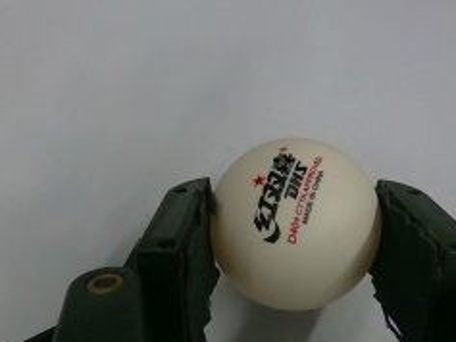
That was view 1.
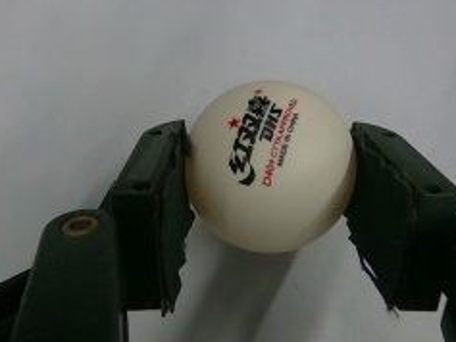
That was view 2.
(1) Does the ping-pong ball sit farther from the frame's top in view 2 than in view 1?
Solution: no
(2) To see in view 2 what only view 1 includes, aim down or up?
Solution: up
